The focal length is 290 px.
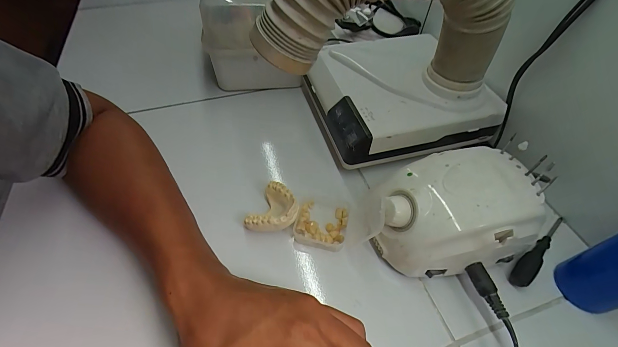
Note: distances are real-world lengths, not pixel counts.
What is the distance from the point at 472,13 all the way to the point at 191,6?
493mm

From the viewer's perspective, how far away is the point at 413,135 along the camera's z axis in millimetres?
324

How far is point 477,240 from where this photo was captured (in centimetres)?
24.1

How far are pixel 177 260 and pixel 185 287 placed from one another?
0.98 inches

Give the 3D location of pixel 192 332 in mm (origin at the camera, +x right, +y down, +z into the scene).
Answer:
(-79, 108, 194)

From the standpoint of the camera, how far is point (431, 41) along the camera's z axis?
416 millimetres

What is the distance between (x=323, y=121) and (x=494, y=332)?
27.8cm

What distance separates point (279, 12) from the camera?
0.210 metres

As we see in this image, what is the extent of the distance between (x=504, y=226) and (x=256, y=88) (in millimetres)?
370

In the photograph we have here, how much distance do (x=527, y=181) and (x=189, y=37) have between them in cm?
62.6

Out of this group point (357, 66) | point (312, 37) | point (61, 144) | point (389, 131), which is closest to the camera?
point (312, 37)

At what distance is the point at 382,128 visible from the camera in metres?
0.320

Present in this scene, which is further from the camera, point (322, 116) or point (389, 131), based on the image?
point (322, 116)

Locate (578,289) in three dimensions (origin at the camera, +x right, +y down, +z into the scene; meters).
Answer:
(0.249, 0.107, 0.264)

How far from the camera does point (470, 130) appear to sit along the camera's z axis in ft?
1.133

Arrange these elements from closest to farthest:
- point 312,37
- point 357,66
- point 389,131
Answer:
point 312,37, point 389,131, point 357,66

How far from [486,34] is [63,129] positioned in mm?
397

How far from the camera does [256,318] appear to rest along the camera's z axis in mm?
195

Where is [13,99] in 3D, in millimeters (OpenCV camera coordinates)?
(-221, -55, 214)

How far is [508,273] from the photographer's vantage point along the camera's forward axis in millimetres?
286

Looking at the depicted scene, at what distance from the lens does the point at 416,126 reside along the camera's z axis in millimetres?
317

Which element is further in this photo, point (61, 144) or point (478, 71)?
point (478, 71)
